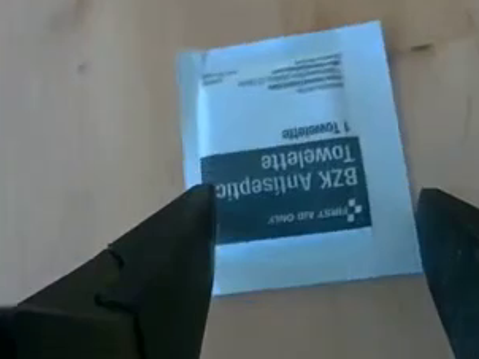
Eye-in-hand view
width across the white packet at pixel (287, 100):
49 mm.
